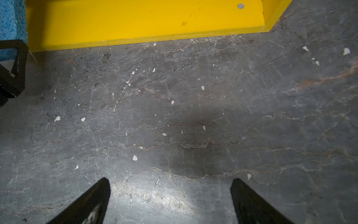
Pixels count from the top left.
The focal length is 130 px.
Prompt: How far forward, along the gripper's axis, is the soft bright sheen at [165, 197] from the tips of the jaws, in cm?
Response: The soft bright sheen at [165, 197]: 4.3 centimeters.

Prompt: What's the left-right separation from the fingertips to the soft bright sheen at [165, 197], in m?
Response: Approximately 0.011 meters to the left.

